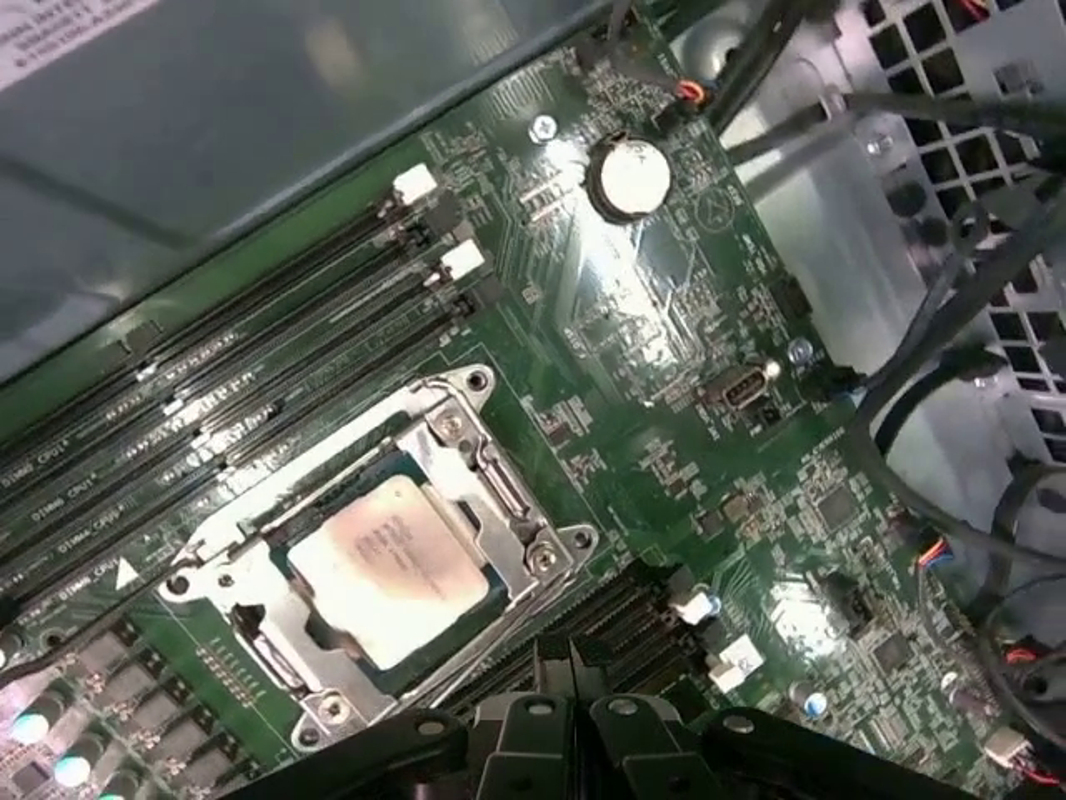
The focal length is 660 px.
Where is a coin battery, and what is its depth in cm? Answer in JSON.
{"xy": [628, 175], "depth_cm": 17.8}
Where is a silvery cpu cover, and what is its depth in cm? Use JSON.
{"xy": [503, 502], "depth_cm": 18.2}
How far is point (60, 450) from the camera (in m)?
0.160
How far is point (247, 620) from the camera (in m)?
0.172
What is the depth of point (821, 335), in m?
0.219
